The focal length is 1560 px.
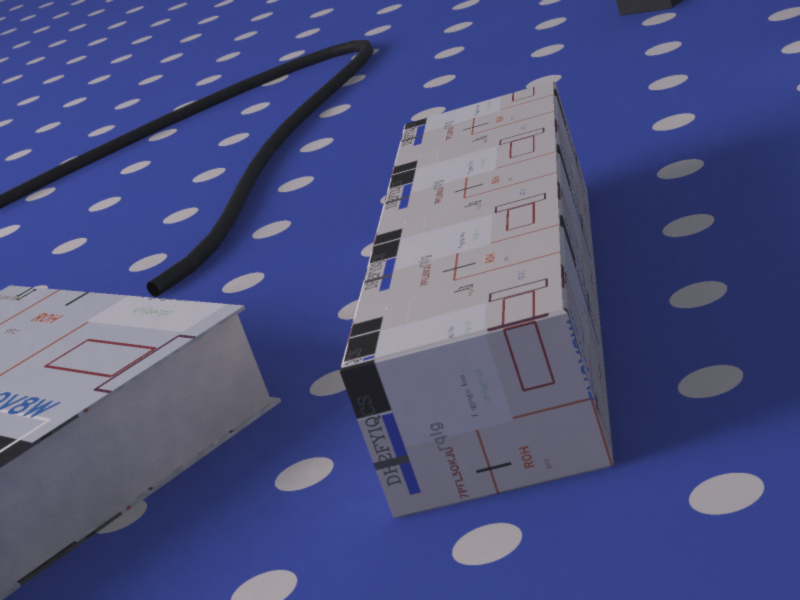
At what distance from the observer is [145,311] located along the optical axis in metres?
0.437

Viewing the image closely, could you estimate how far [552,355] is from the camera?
0.326 metres

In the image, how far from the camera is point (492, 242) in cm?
37.2

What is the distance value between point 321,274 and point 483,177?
10.5 cm

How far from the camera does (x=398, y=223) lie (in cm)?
40.8

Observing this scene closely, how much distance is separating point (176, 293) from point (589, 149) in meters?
0.152

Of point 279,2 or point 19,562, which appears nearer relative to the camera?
point 19,562

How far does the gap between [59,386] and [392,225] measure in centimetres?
9.6

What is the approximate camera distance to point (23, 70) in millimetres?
1117

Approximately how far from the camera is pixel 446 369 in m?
0.329

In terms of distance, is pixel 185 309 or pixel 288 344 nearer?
pixel 185 309

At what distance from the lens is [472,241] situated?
14.85 inches

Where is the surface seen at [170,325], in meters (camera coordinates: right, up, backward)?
(-0.062, -0.007, -0.419)

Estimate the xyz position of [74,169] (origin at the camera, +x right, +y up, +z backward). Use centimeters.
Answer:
(-15.9, 6.4, -76.3)

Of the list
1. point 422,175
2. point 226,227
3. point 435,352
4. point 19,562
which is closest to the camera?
point 435,352

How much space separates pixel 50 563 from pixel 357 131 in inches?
12.71

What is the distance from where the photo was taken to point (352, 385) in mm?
333
